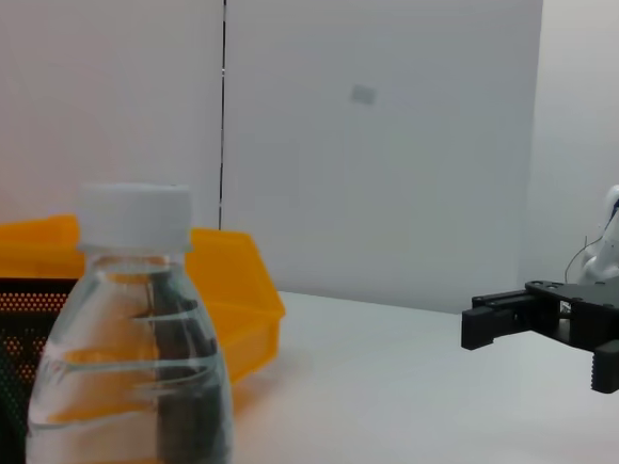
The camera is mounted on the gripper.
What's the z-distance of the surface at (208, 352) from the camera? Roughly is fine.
Looks like 19 centimetres.
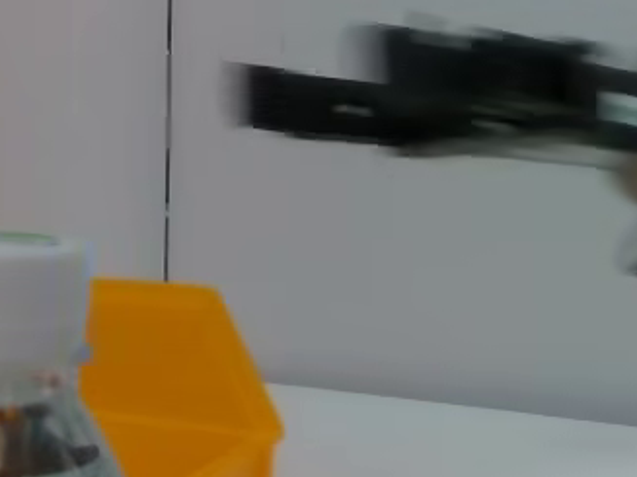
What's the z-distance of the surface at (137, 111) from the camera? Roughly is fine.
Looks like 87 centimetres.
